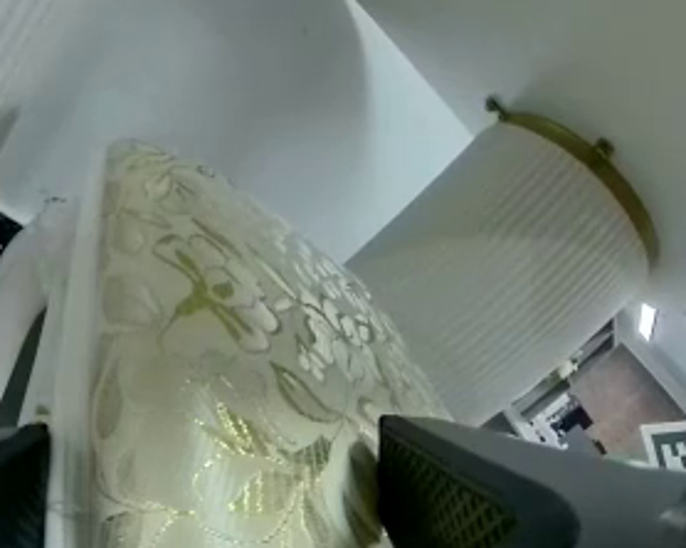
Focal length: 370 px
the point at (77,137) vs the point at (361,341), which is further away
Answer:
The point at (77,137)
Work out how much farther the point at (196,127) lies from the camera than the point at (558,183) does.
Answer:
About 10.8 cm
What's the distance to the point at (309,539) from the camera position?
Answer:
About 7.6 cm
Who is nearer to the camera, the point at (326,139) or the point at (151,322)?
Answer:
The point at (151,322)
